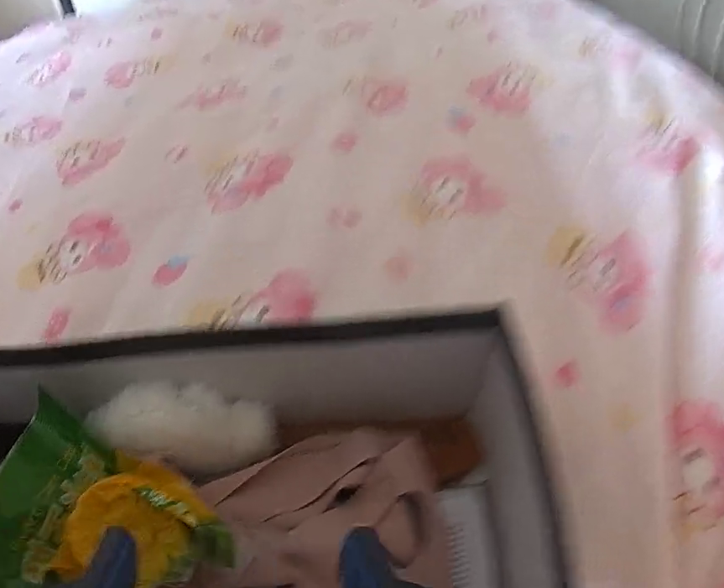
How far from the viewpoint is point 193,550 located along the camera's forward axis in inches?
6.62

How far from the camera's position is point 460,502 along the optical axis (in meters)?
0.231

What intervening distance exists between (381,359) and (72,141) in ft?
1.585

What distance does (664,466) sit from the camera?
256mm

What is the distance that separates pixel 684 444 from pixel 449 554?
0.174 m

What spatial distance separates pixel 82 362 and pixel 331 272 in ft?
0.616

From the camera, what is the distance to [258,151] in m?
0.473

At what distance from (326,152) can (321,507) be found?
0.339 meters

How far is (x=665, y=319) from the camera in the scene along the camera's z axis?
321mm

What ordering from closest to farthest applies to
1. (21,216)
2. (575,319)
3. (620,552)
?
1. (620,552)
2. (575,319)
3. (21,216)

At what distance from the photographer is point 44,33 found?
2.593ft

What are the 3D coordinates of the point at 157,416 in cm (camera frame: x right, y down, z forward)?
(-9.2, 5.4, 21.6)

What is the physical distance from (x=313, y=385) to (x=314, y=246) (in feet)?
0.513

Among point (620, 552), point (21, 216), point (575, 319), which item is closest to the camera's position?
point (620, 552)

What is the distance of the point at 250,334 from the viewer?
221mm

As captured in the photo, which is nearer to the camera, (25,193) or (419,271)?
(419,271)

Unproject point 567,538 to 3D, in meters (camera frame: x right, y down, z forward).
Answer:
(0.077, 0.080, 0.158)

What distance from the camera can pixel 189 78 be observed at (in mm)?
614

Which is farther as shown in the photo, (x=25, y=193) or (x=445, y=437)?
(x=25, y=193)

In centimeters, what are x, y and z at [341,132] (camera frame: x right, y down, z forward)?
(-1.3, -15.8, 48.8)

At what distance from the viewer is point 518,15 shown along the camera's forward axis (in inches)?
24.50

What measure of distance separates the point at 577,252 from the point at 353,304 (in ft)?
0.583
